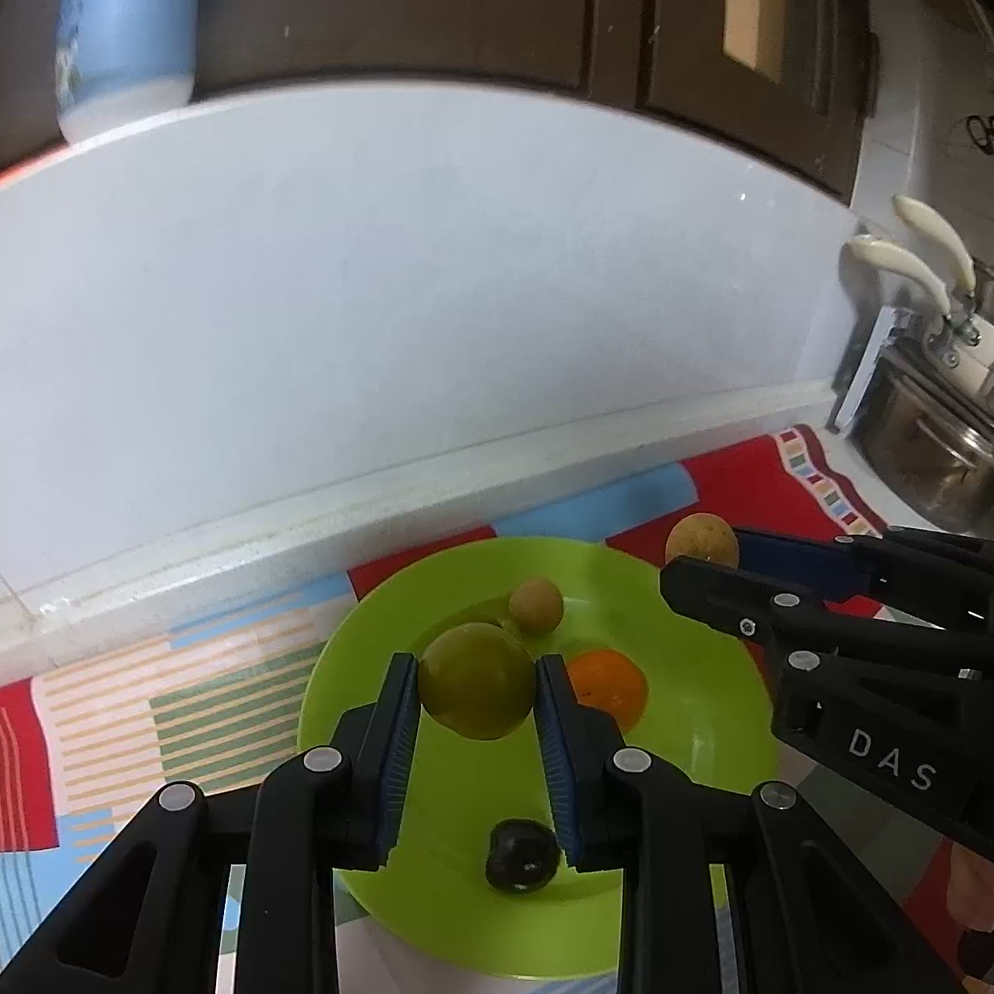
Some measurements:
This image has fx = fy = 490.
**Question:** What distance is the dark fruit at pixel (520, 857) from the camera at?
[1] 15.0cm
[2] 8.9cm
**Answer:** [1]

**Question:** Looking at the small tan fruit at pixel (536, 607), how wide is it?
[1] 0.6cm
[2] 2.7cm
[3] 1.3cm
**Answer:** [2]

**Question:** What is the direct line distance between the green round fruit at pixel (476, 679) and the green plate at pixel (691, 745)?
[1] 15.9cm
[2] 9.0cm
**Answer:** [1]

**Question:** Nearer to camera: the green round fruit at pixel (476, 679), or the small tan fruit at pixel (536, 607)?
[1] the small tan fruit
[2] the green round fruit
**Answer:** [2]

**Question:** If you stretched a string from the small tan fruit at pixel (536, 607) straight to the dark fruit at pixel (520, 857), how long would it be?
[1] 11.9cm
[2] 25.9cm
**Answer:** [1]

